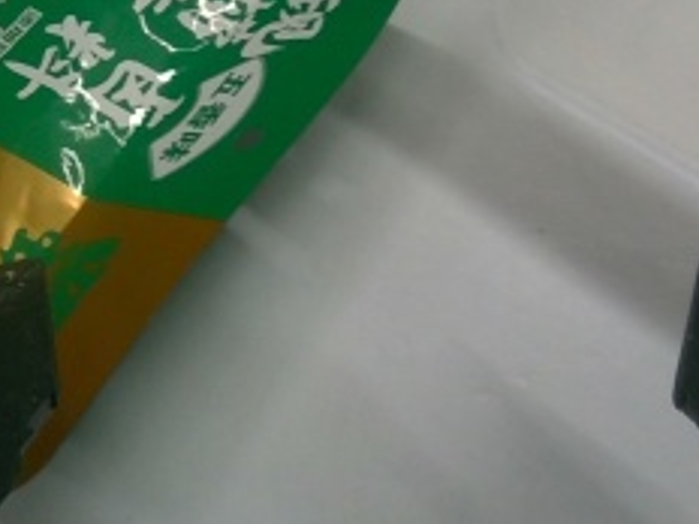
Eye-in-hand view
Question: ok so pixel (607, 167) and pixel (396, 495), which one is further away from the camera in this shot
Answer: pixel (607, 167)

Question: ok so pixel (610, 131) and pixel (664, 405), which one is further away from the camera in this shot
Answer: pixel (610, 131)

Question: In the actual world, pixel (607, 167) is how far from pixel (610, 131)?
Answer: 0.011 m

Question: More than 0.3 m between the camera and pixel (453, 200)? Answer yes or no.
Answer: no

Question: the depth at pixel (338, 230)?
Answer: 0.157 m

Question: At what distance from the camera does pixel (555, 31) appear?
Answer: 0.158 m

